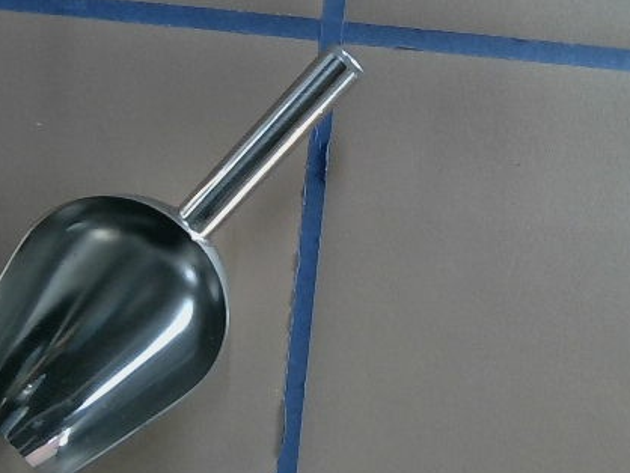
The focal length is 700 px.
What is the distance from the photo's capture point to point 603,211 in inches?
13.56

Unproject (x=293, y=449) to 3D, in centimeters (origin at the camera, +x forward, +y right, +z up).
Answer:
(34.3, -1.1, -10.6)

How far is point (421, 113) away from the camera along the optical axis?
13.24 inches

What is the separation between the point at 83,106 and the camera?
327 mm

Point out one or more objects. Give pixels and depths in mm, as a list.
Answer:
- metal scoop (98, 327): 302 mm

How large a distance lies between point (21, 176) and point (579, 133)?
0.877ft

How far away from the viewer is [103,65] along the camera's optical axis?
12.84 inches

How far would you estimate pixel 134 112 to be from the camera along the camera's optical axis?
32.8 centimetres

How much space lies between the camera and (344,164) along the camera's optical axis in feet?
1.102

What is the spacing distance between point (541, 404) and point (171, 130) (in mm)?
225

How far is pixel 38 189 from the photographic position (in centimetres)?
32.8

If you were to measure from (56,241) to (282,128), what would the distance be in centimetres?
10.7

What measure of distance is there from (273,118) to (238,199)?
37 millimetres

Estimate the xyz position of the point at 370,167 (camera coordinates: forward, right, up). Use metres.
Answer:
(0.337, 0.026, 0.033)

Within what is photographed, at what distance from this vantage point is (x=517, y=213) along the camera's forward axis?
0.342 m
